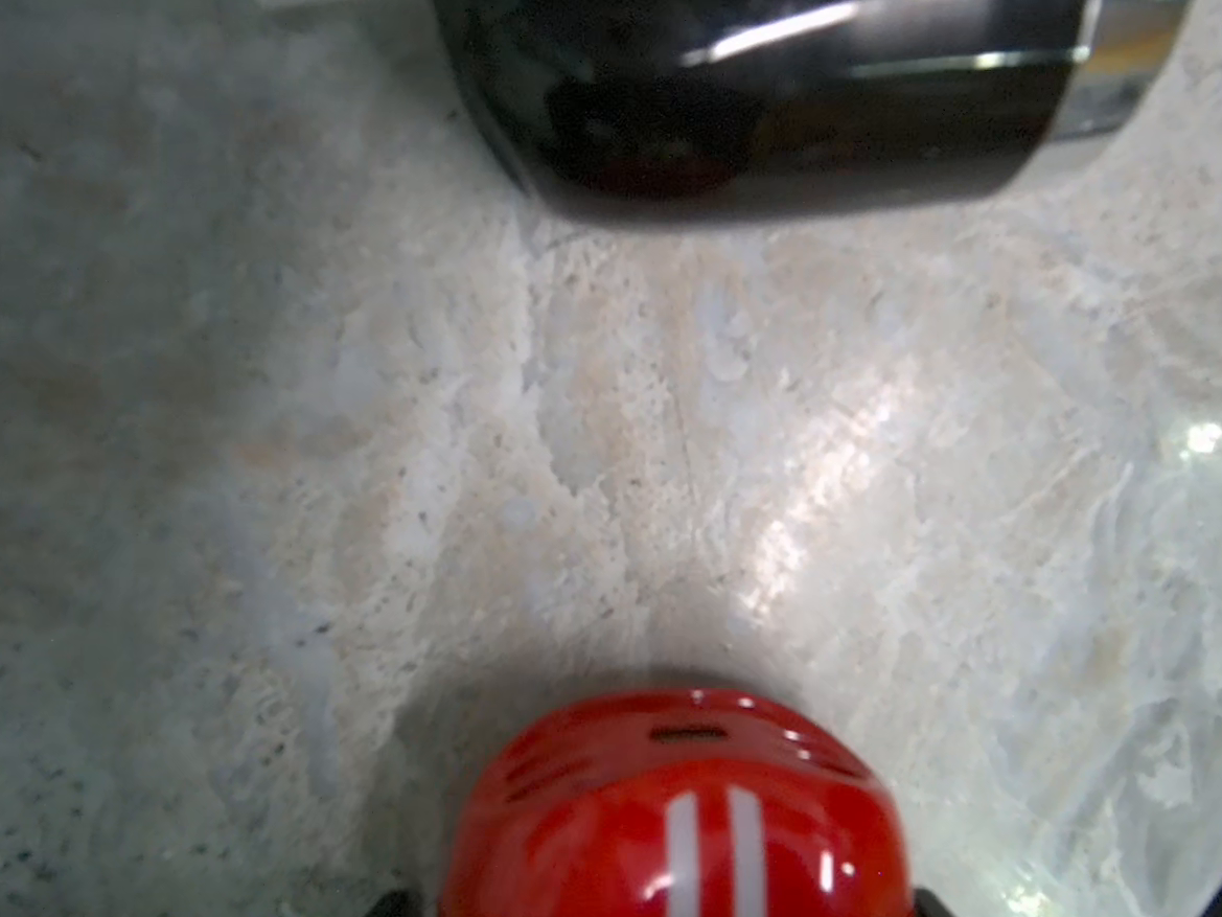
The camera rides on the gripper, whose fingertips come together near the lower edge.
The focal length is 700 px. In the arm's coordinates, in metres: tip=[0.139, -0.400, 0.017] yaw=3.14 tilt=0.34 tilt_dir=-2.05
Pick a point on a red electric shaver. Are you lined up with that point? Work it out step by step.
Red electric shaver: at (675, 853)
Going straight down, the gripper lands at: (656, 912)
Offset right in the image ≈ -0.002 m
Offset up in the image ≈ 0.025 m
Image right, in the arm's axes = (cos(yaw), sin(yaw)) = (cos(3.14), sin(3.14)) = (-1.000, 0.002)
Image up, in the arm's axes = (-sin(yaw), cos(yaw)) = (-0.002, -1.000)
Move = offset right · image right + offset up · image up = -0.002 · (-1.000, 0.002) + 0.025 · (-0.002, -1.000) = (0.002, -0.025) m
Target = tip + move = (0.139, -0.400) + (0.002, -0.025) = (0.141, -0.425) m
Distance to move = √(0.002² + (-0.025)²) = 0.025 m
Lined up (within 0.02 m)? 0.025 ≥ 0.02, so no
